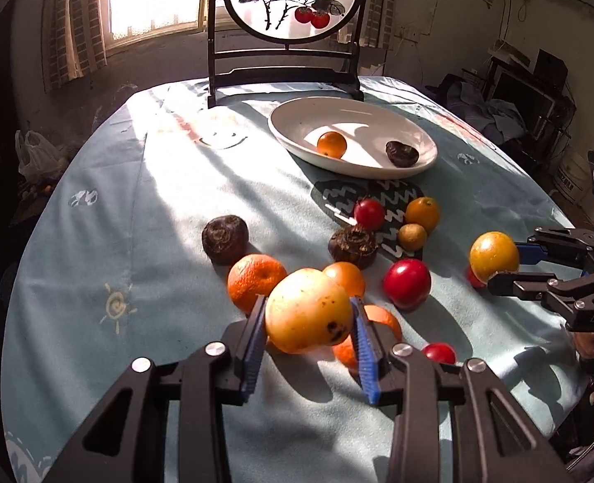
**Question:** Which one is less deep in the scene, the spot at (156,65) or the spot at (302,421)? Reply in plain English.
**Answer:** Between the spot at (156,65) and the spot at (302,421), the one that comes first in depth is the spot at (302,421).

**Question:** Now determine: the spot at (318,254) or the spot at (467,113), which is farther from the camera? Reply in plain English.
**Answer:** Looking at the spot at (318,254) and the spot at (467,113), the one further back is the spot at (467,113).

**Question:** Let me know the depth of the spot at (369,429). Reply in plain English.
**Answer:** The z-distance from the camera to the spot at (369,429) is 12.7 centimeters.

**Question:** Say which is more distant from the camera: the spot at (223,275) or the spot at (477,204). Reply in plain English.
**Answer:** When the spot at (223,275) and the spot at (477,204) are compared by camera distance, the farther is the spot at (477,204).

